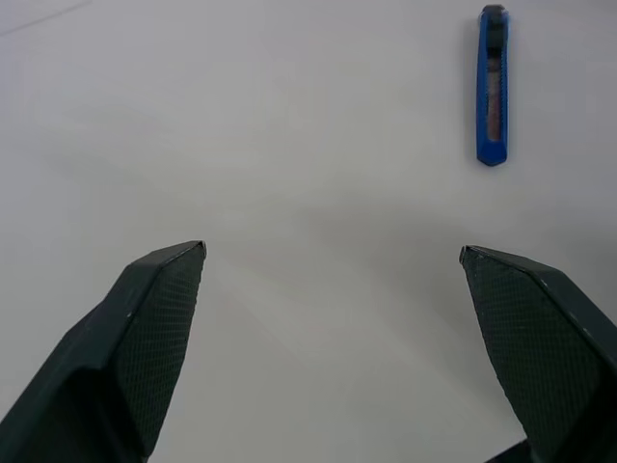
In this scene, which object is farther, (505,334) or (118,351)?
(505,334)

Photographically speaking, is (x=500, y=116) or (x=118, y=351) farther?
(x=500, y=116)

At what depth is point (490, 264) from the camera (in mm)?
88

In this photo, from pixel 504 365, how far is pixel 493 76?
18.2 centimetres

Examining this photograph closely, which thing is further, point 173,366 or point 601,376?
point 173,366

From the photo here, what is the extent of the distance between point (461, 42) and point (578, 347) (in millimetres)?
219

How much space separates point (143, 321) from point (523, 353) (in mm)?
71

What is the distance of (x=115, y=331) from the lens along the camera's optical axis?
59 millimetres

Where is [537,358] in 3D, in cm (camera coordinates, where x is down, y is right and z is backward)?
(2.3, 4.2, -6.9)

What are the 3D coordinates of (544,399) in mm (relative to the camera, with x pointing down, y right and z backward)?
(30, 42, -67)

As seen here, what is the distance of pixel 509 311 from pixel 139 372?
0.072 meters

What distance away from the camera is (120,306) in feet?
0.209

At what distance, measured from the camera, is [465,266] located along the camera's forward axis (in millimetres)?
102

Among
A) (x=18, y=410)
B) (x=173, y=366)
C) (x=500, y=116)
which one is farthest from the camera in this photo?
(x=500, y=116)

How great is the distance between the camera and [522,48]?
0.709 feet

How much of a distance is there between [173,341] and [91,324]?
20mm

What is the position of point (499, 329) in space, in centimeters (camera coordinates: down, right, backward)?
(2.1, 4.2, -8.3)

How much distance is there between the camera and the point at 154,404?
2.75 inches

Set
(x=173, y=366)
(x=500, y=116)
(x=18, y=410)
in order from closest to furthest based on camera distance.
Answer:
(x=18, y=410)
(x=173, y=366)
(x=500, y=116)

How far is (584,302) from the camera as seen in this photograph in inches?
2.57

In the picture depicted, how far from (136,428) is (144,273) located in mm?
27

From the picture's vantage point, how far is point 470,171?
181mm

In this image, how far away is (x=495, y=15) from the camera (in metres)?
0.220
